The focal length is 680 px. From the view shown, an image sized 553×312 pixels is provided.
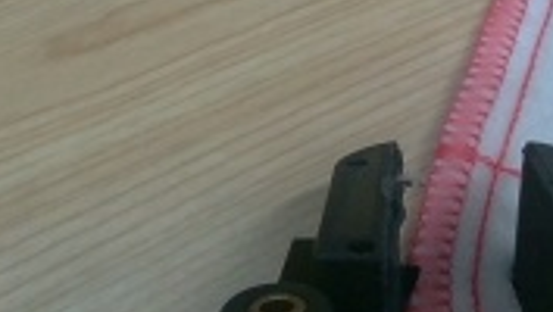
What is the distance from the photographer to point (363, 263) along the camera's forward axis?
0.073 meters

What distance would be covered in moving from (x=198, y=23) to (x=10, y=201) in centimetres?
4.8

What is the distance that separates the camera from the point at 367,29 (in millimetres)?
135

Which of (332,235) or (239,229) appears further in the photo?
(239,229)

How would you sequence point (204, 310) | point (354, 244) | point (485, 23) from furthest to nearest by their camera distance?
point (485, 23), point (204, 310), point (354, 244)

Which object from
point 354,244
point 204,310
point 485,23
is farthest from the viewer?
point 485,23

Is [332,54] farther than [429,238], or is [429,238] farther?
[332,54]

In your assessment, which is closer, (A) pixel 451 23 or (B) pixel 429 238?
(B) pixel 429 238

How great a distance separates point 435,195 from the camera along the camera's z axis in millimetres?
100

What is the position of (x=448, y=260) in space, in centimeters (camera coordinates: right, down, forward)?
(2.5, 1.5, 9.5)

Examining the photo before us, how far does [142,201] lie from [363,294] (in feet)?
0.194

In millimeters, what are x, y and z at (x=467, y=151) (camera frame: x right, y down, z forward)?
(32, -1, 109)

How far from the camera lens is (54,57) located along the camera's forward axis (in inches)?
5.57

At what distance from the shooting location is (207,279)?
0.114 m

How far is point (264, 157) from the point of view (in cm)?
12.4

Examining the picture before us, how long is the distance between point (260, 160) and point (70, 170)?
3.4cm

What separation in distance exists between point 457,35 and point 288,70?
3.4cm

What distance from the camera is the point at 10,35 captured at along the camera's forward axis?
0.146 meters

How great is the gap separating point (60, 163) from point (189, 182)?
0.077 feet

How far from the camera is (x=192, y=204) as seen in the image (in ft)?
0.398

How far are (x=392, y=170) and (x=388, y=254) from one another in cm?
1.7

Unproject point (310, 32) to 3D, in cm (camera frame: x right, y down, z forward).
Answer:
(0.7, -2.4, 13.6)

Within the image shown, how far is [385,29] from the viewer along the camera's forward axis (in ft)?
0.441
